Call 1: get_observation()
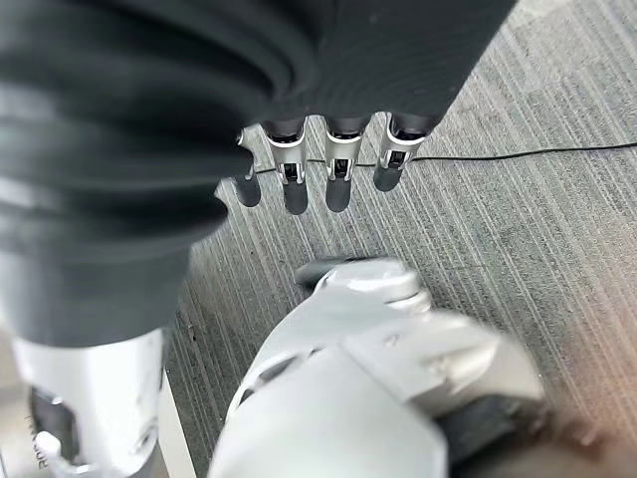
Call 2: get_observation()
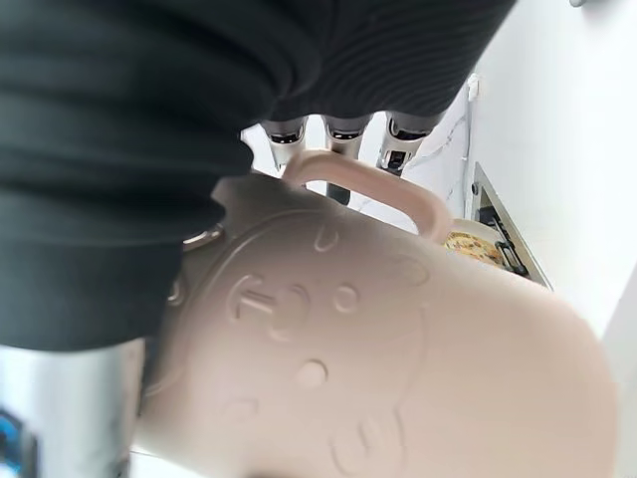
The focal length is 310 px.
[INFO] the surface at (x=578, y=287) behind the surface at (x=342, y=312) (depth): 20.4 cm
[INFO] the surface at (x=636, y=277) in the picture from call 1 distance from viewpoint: 54.6 cm
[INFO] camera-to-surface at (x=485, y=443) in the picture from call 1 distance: 12.3 cm
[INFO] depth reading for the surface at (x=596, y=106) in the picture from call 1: 57.8 cm
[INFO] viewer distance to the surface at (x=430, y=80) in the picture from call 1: 7.3 cm
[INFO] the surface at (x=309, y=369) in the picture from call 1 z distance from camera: 15.4 cm
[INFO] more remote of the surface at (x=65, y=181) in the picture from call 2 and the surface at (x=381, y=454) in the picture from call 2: the surface at (x=381, y=454) in the picture from call 2
